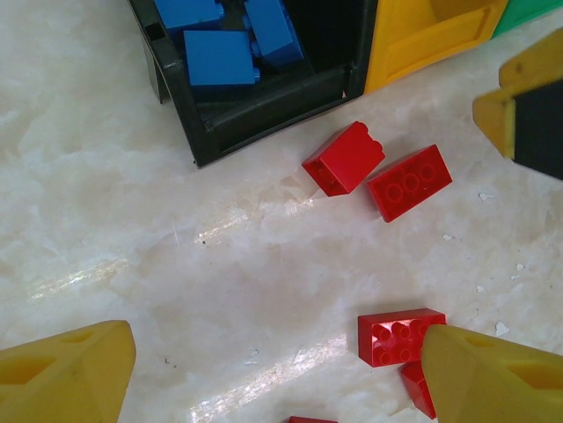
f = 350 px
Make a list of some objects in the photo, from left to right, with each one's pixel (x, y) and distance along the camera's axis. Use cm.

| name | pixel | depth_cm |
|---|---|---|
| blue toy brick | [216, 60] | 20.0 |
| blue toy brick | [274, 30] | 19.5 |
| black plastic bin | [335, 36] | 21.2 |
| red toy brick | [350, 155] | 22.6 |
| red toy brick | [396, 189] | 24.8 |
| red toy brick | [396, 337] | 24.5 |
| yellow plastic bin | [410, 35] | 22.5 |
| red toy brick | [413, 378] | 25.2 |

